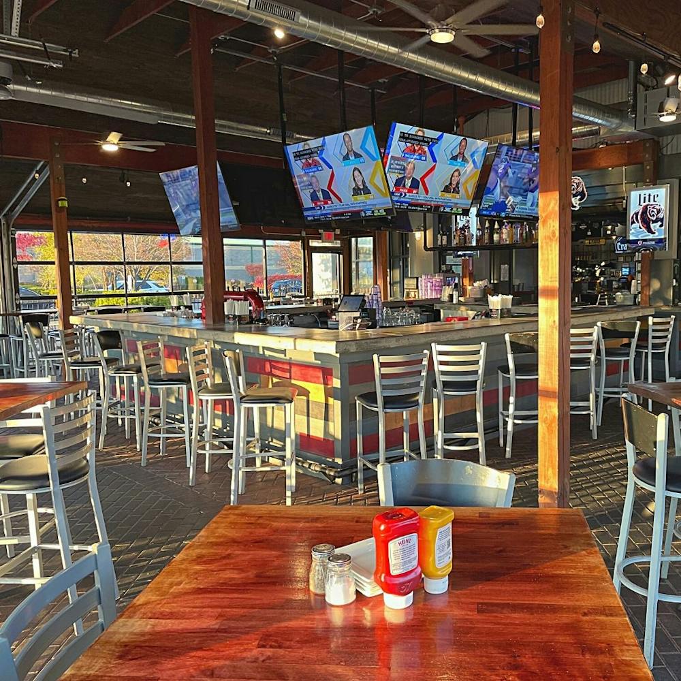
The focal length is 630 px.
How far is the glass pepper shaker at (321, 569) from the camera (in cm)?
153.3
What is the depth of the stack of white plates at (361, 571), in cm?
161.3
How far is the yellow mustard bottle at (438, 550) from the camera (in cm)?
150.7
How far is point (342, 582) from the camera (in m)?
1.472
